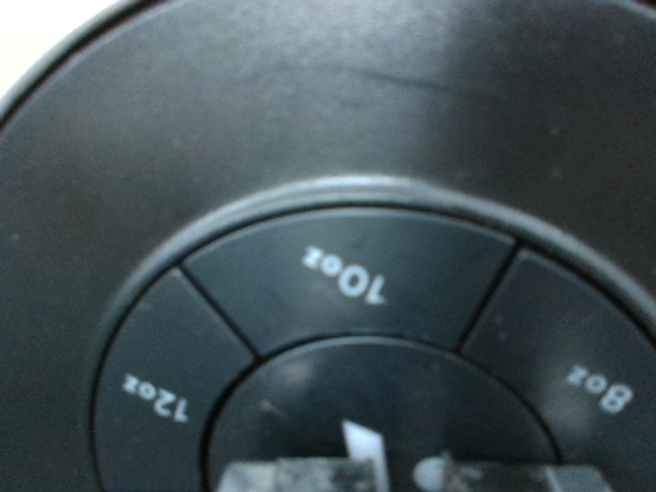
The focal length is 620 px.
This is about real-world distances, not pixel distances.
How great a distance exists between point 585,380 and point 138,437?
0.048 metres

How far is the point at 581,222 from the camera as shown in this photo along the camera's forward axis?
55 millimetres

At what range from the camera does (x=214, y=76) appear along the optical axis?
2.20 inches

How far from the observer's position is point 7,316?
7.0 cm

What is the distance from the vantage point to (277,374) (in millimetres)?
65

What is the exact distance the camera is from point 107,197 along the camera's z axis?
0.203ft

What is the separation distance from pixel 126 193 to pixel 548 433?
0.048 meters

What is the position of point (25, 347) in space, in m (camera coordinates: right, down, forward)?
(-0.035, 0.011, 0.071)

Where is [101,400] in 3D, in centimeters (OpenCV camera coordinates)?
(-2.7, 1.7, 7.1)

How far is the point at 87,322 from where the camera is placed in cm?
6.8

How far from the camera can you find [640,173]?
0.171ft

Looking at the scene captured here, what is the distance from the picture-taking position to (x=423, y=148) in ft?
0.180

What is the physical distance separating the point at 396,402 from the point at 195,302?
23 millimetres

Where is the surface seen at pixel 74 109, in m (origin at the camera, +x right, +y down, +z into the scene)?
(-0.025, -0.013, 0.059)

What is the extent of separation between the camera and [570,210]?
0.178 ft

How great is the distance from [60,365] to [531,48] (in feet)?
0.192

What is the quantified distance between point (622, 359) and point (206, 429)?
4.3 cm
